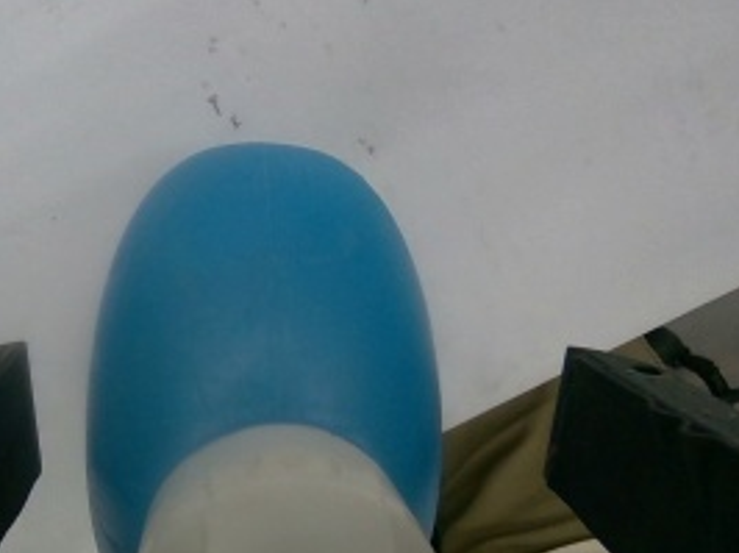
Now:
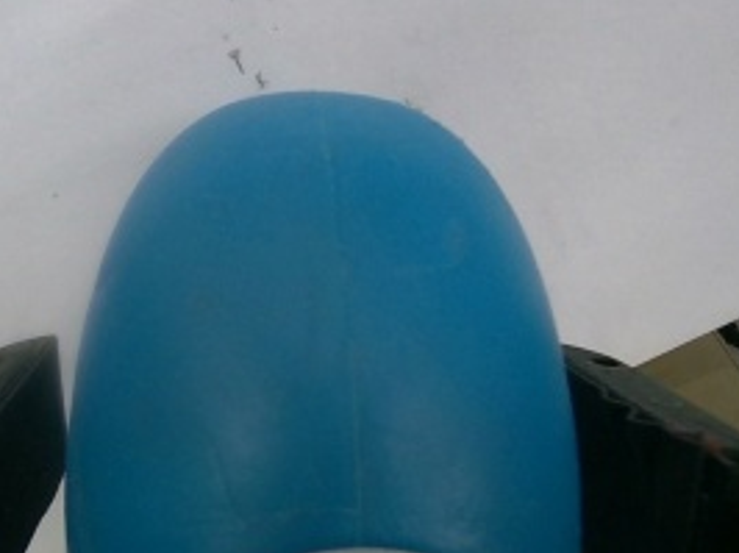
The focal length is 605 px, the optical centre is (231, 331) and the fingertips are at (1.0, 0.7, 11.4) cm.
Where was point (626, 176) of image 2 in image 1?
[549, 207]
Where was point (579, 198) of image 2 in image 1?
[509, 225]
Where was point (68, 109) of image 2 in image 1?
[67, 144]
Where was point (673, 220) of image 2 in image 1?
[590, 245]
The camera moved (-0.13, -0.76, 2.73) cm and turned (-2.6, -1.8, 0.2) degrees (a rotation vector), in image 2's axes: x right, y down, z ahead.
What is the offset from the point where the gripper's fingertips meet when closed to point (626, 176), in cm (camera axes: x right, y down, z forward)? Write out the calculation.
Match in image 1: (549, 207)
Lens distortion: small
Corrected for the turn = (549, 207) rotated by (2.6, 1.8, -0.2) degrees = (577, 174)
Parallax in x = 577 - 626 = -49 px
Pixels from centre = 577 - 231 = 346 px
Depth = (focal length * move right - pixels from centre * move ahead) / parallax = (605 * (-0.13) - 346 * 2.73) / (-49) = (-78.65 - 944.58) / (-49) = -1023.23 / (-49) = 20.9 cm
Right of the camera = (x - centre x) * depth / focal length = (626 - 231) * 20.9 / 605 = 13.6 cm
Down from the camera = (y - centre y) * depth / focal length = (176 - 331) * 20.9 / 605 = -5.4 cm
Offset = (right, down, depth) - fingertips = (13.6, -5.4, 20.9) - (1.0, 0.7, 11.4) = (12.6, -6.1, 9.5) cm
Between the fingers? no
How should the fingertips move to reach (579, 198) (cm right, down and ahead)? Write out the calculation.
Match in image 1: (509, 225)
Lens distortion: small
Corrected for the turn = (509, 225) rotated by (2.6, 1.8, -0.2) degrees = (535, 194)
Parallax in x = 535 - 579 = -44 px
Pixels from centre = 535 - 231 = 304 px
Depth = (focal length * move right - pixels from centre * move ahead) / parallax = (605 * (-0.13) - 304 * 2.73) / (-44) = (-78.65 - 829.92) / (-44) = -908.57 / (-44) = 20.6 cm
Right of the camera = (x - centre x) * depth / focal length = (579 - 231) * 20.6 / 605 = 11.8 cm
Down from the camera = (y - centre y) * depth / focal length = (198 - 331) * 20.6 / 605 = -4.5 cm
Offset = (right, down, depth) - fingertips = (11.8, -4.5, 20.6) - (1.0, 0.7, 11.4) = (10.8, -5.2, 9.2) cm
Between the fingers? no
